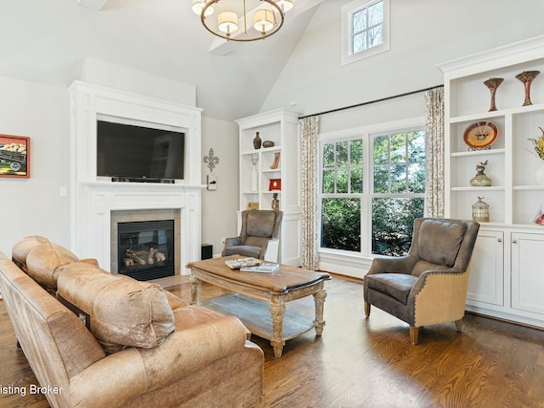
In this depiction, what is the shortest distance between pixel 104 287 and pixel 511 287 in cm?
357

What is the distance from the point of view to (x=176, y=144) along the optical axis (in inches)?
198

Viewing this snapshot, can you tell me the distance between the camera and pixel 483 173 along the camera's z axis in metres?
3.69

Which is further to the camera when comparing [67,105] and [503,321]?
[67,105]

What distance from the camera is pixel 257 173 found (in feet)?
19.4

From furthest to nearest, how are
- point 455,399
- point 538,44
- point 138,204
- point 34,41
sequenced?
point 138,204 → point 34,41 → point 538,44 → point 455,399

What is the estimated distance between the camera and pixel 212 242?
5944 millimetres

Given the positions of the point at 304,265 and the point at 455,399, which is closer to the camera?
the point at 455,399

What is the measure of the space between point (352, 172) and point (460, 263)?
2412 millimetres

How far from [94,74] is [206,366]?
4.06 m

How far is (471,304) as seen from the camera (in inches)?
139

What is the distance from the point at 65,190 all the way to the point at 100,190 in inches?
19.1

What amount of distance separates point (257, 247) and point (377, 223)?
5.78 ft

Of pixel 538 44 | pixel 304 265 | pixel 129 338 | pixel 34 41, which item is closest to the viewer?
pixel 129 338

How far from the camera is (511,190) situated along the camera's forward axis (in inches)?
131

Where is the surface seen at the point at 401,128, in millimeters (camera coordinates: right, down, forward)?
(1709, -1003, 4498)

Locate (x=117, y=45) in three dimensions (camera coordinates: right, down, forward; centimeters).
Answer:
(-194, -198, 411)

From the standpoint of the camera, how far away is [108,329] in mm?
1229

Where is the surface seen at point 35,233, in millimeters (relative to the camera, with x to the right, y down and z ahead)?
(-2898, 364, 4002)

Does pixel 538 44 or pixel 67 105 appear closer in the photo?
pixel 538 44

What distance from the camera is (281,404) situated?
193 centimetres

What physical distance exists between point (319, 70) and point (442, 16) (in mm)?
1782

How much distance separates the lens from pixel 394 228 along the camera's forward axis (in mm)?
4712
